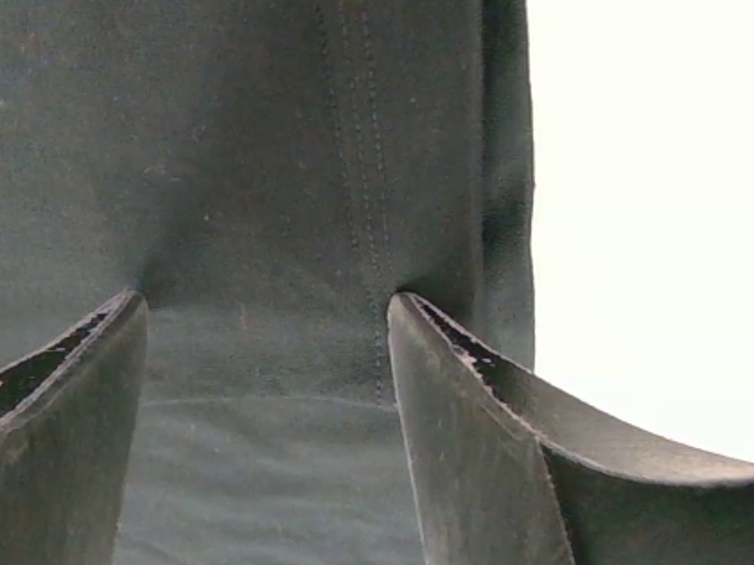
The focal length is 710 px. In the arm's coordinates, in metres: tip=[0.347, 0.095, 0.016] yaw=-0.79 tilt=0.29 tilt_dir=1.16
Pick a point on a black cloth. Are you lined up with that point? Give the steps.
Black cloth: at (69, 38)
Where the gripper would land: (271, 292)
Gap right in the picture ≈ -0.035 m
Gap up in the picture ≈ 0.057 m
Picture right, in the arm's axes = (cos(yaw), sin(yaw)) = (cos(-0.79), sin(-0.79)) = (0.704, -0.710)
Picture up, in the arm's axes = (-sin(yaw), cos(yaw)) = (0.710, 0.704)
Move = gap right · picture right + gap up · picture up = -0.035 · (0.704, -0.710) + 0.057 · (0.710, 0.704) = (0.016, 0.065) m
New position = tip + move = (0.347, 0.095) + (0.016, 0.065) = (0.363, 0.160) m
Distance to move = √(0.016² + 0.065²) = 0.067 m
Lined up (within 0.02 m)? 0.067 ≥ 0.02, so no
